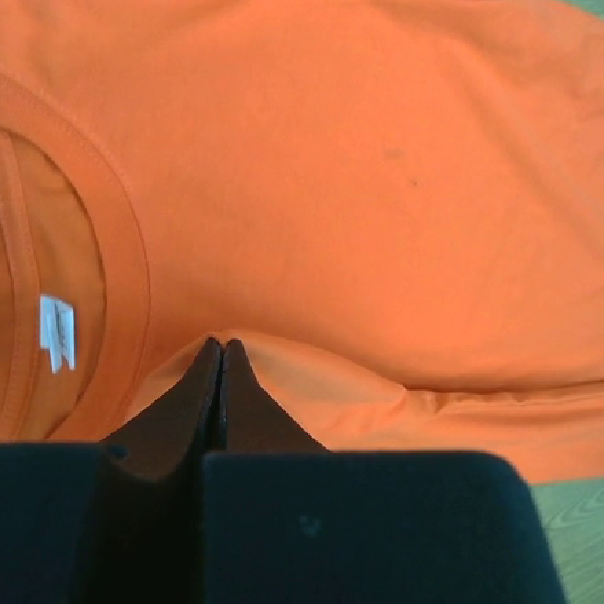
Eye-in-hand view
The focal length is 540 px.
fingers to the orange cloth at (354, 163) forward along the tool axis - 0.15 metres
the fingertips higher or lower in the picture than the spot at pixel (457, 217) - lower
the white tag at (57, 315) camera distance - 0.24 metres
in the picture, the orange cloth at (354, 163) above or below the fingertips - above
